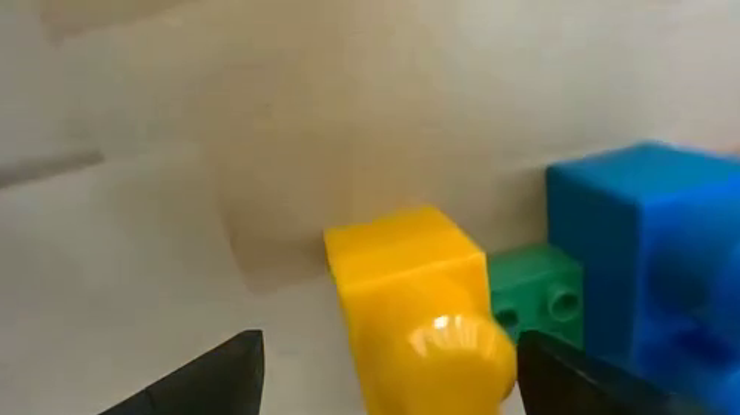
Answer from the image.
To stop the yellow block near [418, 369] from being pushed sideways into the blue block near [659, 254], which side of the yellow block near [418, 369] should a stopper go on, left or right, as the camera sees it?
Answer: Right.
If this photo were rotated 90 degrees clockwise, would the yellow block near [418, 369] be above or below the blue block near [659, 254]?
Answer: Above.
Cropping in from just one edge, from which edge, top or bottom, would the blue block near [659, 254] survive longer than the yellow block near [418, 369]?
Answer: Bottom.
